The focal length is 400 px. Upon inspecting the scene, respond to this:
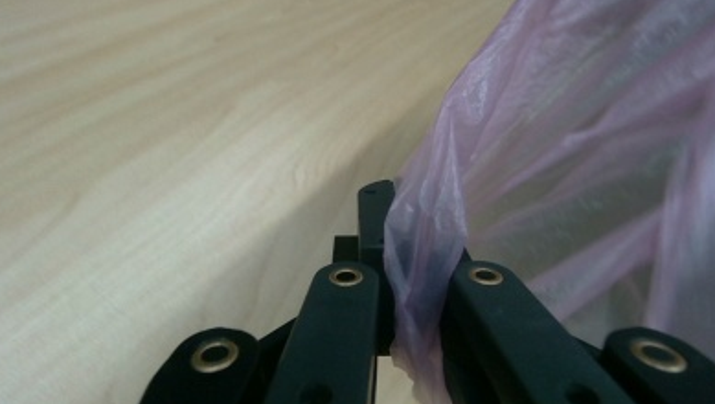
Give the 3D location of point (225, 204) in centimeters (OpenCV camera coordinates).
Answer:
(-8.0, 0.2, 24.0)

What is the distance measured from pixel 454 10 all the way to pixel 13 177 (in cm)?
42.0

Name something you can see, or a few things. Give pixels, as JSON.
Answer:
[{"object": "pink film", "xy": [431, 265]}]

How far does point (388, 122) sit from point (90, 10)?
0.799 ft

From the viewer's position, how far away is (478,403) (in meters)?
0.066

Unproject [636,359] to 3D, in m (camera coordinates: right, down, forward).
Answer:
(0.041, 0.023, 0.058)

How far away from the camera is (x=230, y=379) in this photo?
0.180 feet

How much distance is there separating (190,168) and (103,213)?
5.4cm

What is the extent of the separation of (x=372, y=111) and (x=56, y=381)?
0.833ft

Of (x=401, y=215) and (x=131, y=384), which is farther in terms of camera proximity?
(x=131, y=384)

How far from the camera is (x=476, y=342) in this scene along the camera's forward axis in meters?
0.064

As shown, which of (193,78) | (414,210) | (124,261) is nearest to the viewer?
(414,210)

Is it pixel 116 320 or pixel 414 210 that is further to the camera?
pixel 116 320

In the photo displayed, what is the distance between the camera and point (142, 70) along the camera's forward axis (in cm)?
28.5

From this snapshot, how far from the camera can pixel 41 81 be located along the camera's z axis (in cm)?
25.9

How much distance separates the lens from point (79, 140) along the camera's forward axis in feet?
0.792

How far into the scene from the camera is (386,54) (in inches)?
14.39

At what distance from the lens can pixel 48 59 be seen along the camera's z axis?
0.270m
